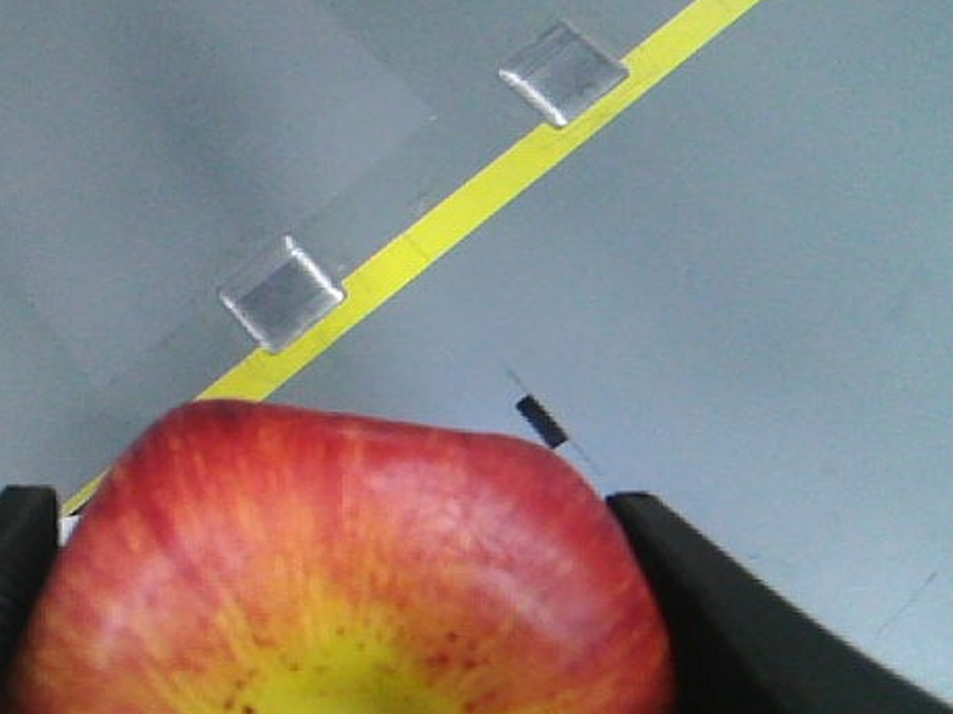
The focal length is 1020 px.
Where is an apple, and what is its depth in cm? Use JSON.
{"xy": [318, 626], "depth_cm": 9.8}
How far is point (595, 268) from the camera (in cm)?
123.8
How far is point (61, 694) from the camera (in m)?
0.093
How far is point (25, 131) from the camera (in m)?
1.403
